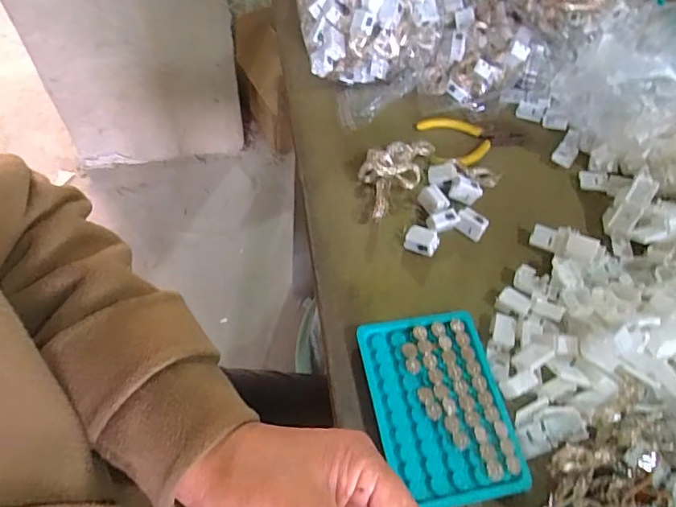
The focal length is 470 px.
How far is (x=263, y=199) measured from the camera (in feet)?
4.341

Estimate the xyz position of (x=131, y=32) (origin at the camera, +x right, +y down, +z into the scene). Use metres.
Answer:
(-0.442, -0.473, 0.999)

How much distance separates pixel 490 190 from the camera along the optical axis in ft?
1.501

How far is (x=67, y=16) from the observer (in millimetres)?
945

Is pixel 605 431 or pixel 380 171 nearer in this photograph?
pixel 605 431

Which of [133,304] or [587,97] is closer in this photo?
[133,304]

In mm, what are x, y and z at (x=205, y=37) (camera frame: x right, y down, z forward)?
(-294, -480, 1037)

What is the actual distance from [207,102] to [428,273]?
3.226 ft

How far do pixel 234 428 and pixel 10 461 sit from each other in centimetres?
9.7

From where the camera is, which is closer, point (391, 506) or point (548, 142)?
point (391, 506)

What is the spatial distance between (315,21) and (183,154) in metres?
0.932

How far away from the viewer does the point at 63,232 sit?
0.281 m

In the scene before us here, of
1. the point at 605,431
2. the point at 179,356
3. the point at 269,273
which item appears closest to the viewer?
the point at 179,356

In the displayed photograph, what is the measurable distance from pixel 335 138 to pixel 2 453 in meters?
0.371

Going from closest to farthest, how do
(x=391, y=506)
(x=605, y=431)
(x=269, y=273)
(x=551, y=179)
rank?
1. (x=391, y=506)
2. (x=605, y=431)
3. (x=551, y=179)
4. (x=269, y=273)

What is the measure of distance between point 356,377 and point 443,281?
0.112m

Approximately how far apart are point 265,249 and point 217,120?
0.369m

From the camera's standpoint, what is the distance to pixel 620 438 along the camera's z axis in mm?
314

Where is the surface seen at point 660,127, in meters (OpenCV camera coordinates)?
(0.286, -0.112, 0.413)

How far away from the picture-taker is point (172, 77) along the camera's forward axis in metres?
1.114

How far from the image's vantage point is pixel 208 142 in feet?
4.256

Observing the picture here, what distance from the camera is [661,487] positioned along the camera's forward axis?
1.024ft

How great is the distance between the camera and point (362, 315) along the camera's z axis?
0.375m
